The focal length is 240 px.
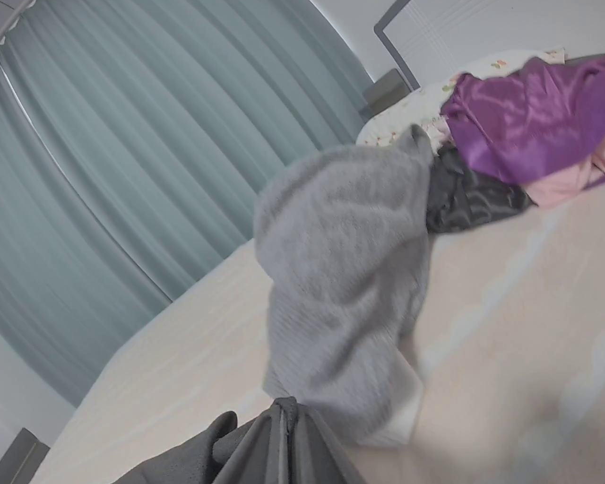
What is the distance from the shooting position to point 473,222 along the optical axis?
193 mm

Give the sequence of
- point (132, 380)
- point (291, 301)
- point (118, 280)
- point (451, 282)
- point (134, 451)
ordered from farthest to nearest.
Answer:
point (118, 280)
point (132, 380)
point (134, 451)
point (451, 282)
point (291, 301)

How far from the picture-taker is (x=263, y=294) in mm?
376

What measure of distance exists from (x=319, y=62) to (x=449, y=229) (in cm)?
145.1

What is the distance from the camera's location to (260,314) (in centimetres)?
31.4

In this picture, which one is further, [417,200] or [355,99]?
[355,99]

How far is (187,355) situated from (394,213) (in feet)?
1.228

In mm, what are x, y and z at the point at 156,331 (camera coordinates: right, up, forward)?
(-495, -291, 702)

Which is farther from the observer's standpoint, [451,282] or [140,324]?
[140,324]

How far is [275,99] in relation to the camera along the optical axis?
1.215m

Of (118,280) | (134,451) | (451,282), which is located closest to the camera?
(451,282)

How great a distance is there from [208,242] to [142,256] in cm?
40.5

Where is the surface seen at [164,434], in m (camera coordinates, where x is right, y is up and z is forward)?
(-0.152, -0.208, 0.192)

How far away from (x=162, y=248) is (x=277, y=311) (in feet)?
4.395

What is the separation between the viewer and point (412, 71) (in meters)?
0.983

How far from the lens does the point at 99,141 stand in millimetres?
1060

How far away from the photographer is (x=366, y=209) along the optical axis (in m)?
0.174

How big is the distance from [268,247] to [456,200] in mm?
173

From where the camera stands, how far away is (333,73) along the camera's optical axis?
4.256 ft

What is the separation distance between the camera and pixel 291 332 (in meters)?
0.120

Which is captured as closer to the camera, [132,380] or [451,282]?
[451,282]

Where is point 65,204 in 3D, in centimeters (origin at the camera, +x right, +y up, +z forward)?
(-139.3, 28.3, 107.8)

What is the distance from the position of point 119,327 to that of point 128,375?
3.635 feet
